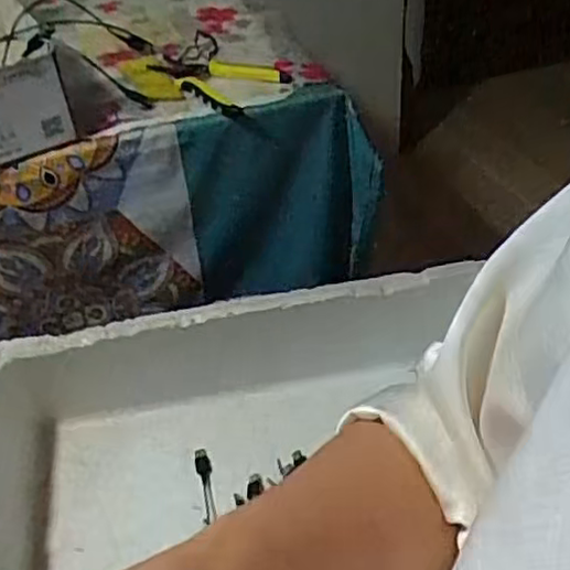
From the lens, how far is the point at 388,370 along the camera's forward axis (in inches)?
35.06

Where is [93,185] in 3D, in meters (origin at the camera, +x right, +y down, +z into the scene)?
(-0.200, -0.104, 0.772)

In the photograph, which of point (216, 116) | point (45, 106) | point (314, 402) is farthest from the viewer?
point (314, 402)

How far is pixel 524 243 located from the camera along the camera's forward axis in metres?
0.32

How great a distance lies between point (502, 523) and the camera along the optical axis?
9.92 inches

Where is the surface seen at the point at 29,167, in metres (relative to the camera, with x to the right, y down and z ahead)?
(-0.252, -0.116, 0.730)

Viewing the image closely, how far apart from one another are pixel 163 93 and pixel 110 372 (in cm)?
31.4

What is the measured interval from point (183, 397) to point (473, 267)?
1.213 feet

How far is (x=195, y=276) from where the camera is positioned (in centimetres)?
90.0

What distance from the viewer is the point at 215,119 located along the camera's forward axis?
783mm

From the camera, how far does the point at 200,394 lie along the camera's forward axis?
877mm

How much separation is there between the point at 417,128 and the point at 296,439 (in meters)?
0.47

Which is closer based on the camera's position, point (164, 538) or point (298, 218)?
point (164, 538)

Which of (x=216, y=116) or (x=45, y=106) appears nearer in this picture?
(x=45, y=106)

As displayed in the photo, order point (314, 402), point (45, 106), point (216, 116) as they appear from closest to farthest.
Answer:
point (45, 106) < point (216, 116) < point (314, 402)

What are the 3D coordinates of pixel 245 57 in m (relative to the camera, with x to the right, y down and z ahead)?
(-0.047, -0.267, 0.862)

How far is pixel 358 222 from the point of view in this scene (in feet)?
3.13

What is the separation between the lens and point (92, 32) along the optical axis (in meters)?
0.87

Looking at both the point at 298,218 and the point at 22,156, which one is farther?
the point at 298,218

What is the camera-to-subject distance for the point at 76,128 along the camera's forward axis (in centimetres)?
74.3

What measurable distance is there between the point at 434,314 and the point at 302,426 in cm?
20.2

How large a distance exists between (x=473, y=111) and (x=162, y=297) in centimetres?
50.3

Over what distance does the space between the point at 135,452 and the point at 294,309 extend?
0.822ft
